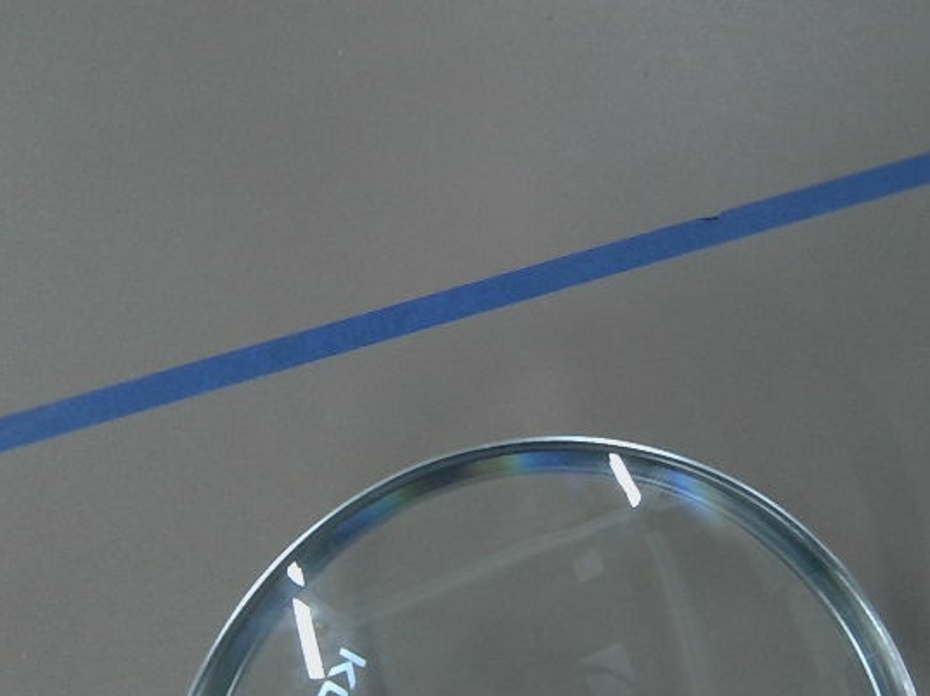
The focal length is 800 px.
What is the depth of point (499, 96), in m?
0.257
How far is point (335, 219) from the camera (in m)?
0.249
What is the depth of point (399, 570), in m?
0.228
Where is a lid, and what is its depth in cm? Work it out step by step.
Position in the image: (542, 627)
Edge pixels: (226, 627), (882, 627)
Span in pixels = 882 - 226 = 656 px
Physical span: about 17.0 cm
Distance = focal length * physical span / span in pixels = 800 * 17.0 / 656 = 20.7 cm
